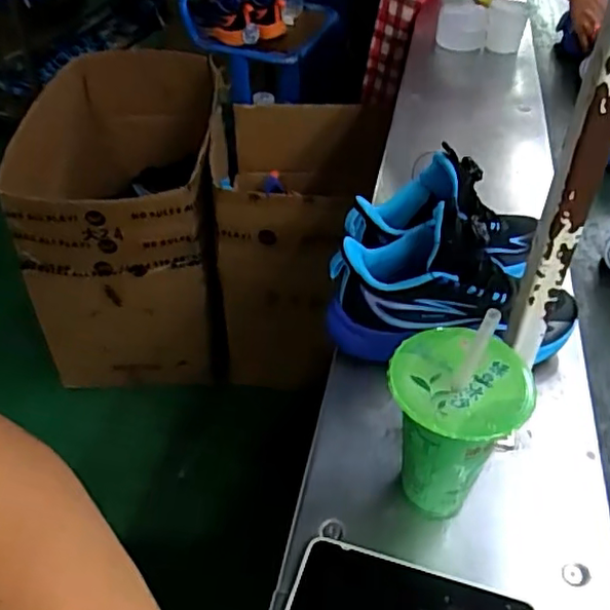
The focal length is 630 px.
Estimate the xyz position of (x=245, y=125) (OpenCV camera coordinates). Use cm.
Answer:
(-13.7, -41.8, 146.1)

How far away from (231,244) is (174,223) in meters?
0.121

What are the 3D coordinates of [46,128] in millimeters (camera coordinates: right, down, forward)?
(-723, -495, 1768)

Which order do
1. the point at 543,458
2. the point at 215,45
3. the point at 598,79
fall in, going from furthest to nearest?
the point at 215,45
the point at 543,458
the point at 598,79

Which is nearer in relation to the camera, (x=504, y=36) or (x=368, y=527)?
(x=368, y=527)

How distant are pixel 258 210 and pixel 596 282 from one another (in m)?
0.612

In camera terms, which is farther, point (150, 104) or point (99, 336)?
point (150, 104)

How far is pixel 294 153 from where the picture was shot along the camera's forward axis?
59.31 inches

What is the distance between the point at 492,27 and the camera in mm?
1170

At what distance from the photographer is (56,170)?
185.2cm

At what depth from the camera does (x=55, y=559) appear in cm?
27.7

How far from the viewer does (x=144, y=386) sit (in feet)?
4.727

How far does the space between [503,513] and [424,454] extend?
10.8 centimetres

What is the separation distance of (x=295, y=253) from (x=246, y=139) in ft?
1.373

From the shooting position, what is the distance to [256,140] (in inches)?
58.63

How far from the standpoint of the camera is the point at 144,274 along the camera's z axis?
1.235 meters

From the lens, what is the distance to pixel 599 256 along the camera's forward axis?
75.8 centimetres

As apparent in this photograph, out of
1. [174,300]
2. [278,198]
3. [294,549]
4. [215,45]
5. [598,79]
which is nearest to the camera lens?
[598,79]

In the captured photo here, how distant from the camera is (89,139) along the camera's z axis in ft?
5.815

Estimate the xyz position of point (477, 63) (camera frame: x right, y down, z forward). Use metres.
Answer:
(0.331, -0.466, 1.197)

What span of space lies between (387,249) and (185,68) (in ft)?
3.789

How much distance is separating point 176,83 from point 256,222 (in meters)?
0.637

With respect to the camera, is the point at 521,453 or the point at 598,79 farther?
the point at 521,453
